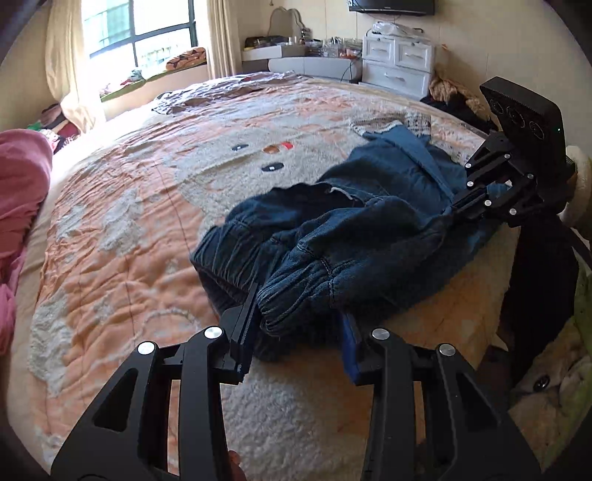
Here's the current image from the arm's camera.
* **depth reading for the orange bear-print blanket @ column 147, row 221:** 24.9 centimetres.
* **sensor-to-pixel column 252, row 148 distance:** 37.4 centimetres.
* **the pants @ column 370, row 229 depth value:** 12.5 centimetres.
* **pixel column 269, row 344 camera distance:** 13.0 centimetres.
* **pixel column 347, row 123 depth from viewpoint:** 45.3 centimetres.
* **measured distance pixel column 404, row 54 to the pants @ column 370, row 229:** 160.0 centimetres.
